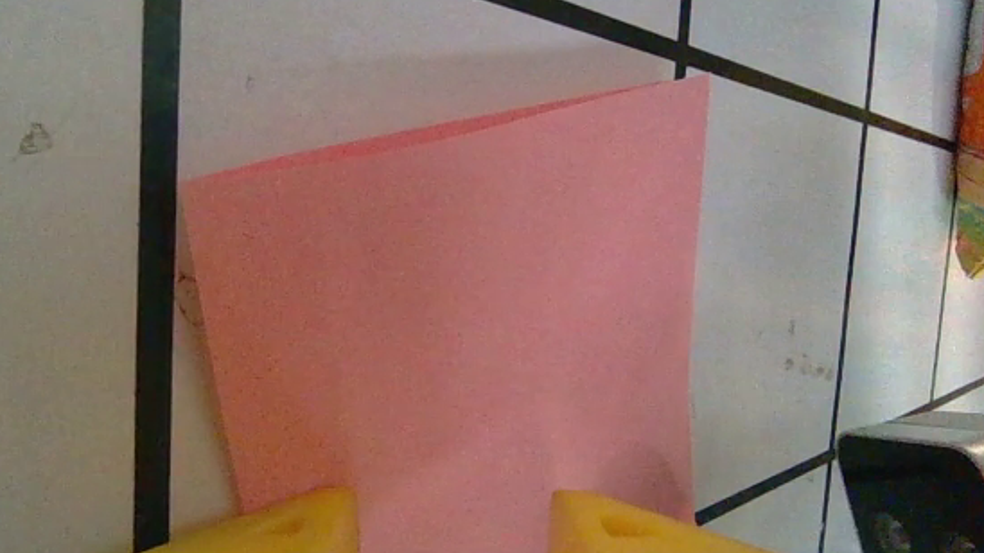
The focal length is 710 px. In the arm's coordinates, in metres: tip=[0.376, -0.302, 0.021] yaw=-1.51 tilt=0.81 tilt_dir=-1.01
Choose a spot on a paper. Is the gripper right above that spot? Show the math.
Paper: at (449, 306)
Spot straight below the gripper: (405, 500)
Gap right in the image ~ 0.008 m
Gap up in the image ~ 0.028 m
Image right, in the arm's axes = (cos(yaw), sin(yaw)) = (cos(-1.51), sin(-1.51)) = (0.061, -0.998)
Image up, in the arm's axes = (-sin(yaw), cos(yaw)) = (0.998, 0.061)
Move = gap right * image right + gap up * image up = 0.008 * (0.061, -0.998) + 0.028 * (0.998, 0.061) = (0.028, -0.006) m
New position = tip + move = (0.376, -0.302) + (0.028, -0.006) = (0.404, -0.308) m
Distance to move = sqrt(0.028**2 + (-0.006)**2) = 0.029 m
Lined up (within 0.02 m)? 0.029 >= 0.02, so no
